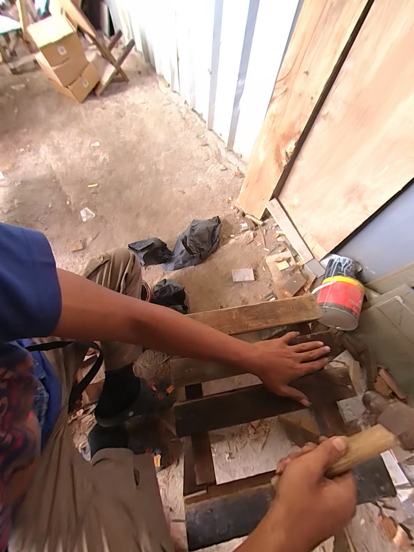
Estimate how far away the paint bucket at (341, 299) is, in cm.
79.8
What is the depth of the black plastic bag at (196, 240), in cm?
95.1
